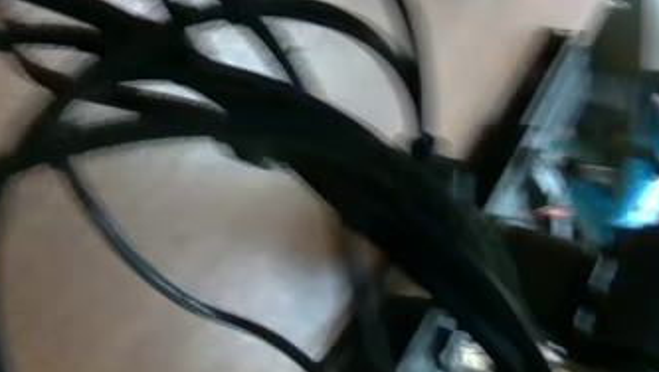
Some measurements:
Of the spot at pixel (446, 117) and the spot at pixel (236, 345), the more distant from the viewpoint is the spot at pixel (446, 117).
The spot at pixel (274, 321) and the spot at pixel (574, 52) differ in depth, and the closer of them is the spot at pixel (274, 321).
Straight-line distance, the spot at pixel (236, 345) to the spot at pixel (99, 305): 0.077 meters.
Along the camera's viewing axis, the spot at pixel (479, 157) is 0.423 meters out.
